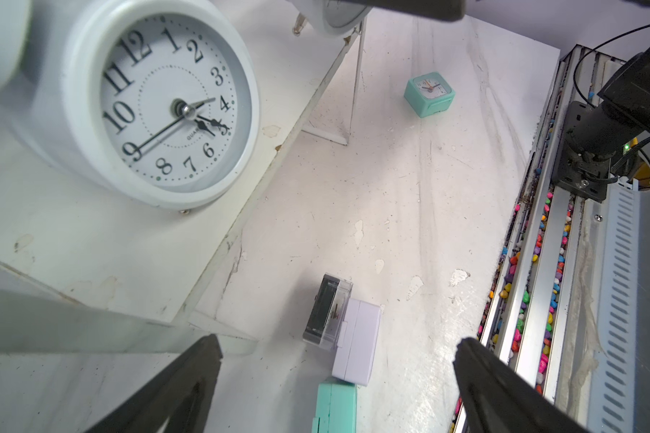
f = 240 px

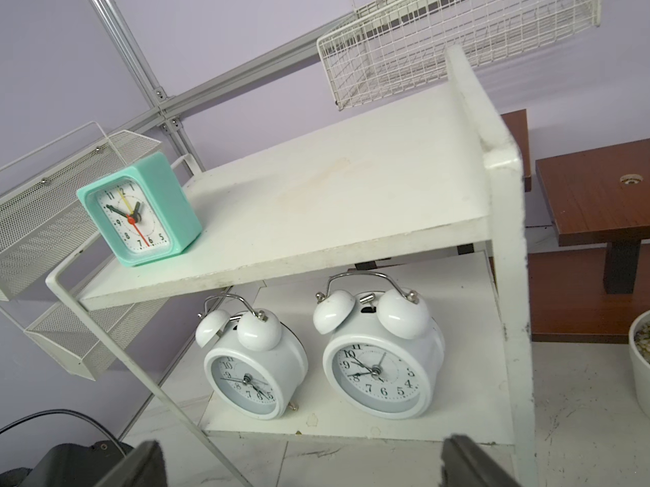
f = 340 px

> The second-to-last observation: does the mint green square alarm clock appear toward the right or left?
right
